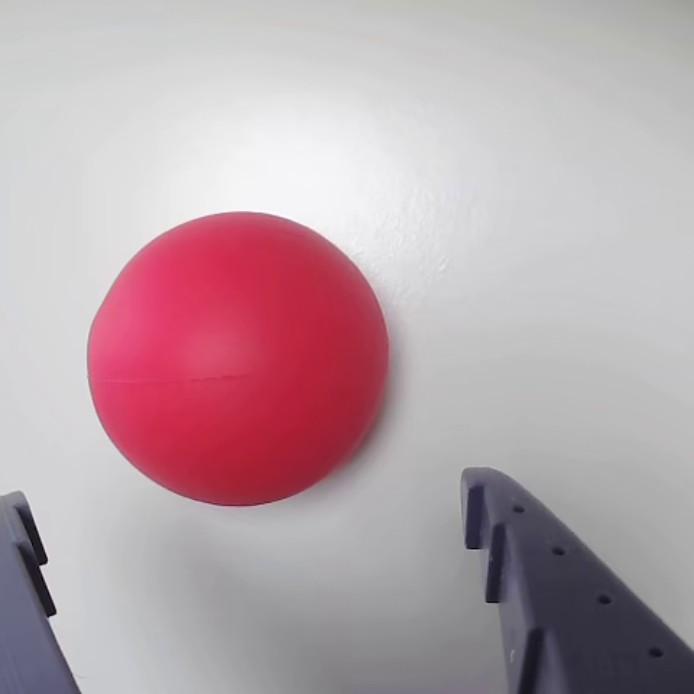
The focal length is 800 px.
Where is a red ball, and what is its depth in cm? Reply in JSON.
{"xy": [240, 343], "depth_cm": 12.3}
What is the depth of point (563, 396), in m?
0.182
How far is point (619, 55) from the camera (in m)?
0.184
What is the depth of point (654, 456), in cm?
18.2
